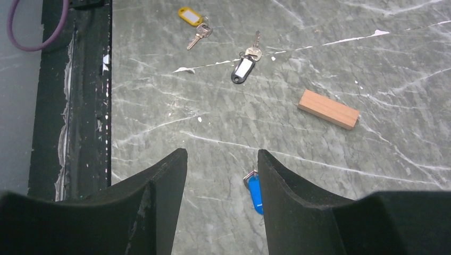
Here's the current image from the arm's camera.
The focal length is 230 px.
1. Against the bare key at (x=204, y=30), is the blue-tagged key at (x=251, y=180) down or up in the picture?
down
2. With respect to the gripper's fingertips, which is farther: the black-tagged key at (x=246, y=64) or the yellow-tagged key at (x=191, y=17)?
the yellow-tagged key
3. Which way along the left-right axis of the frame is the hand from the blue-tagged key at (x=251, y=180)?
left
